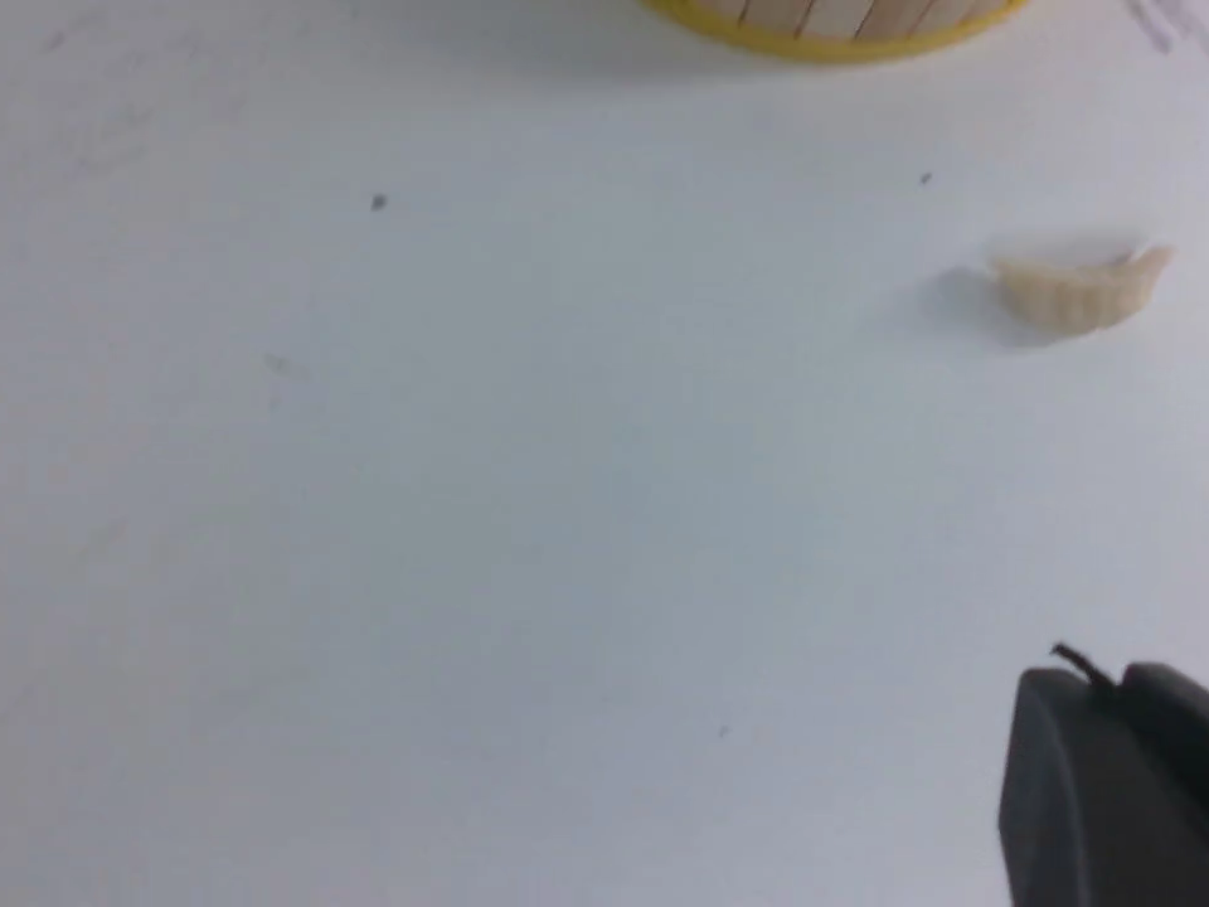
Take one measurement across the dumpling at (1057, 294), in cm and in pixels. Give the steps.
Real size ≈ 5.0 cm
Opposite edges: (1006, 298), (1153, 288)
Size in pixels = √((1153 - 1006)² + (298 - 288)²) = 147 px
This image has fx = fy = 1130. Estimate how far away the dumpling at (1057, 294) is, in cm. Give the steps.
Distance = focal length · real size / size in pixels = 1130 · 5.0 / 147 = 38.4 cm
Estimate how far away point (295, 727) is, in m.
0.336
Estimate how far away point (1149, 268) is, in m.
0.379
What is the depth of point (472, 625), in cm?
34.5
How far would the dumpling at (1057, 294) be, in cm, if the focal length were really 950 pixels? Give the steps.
Distance = focal length · real size / size in pixels = 950 · 5.0 / 147 = 32.3 cm
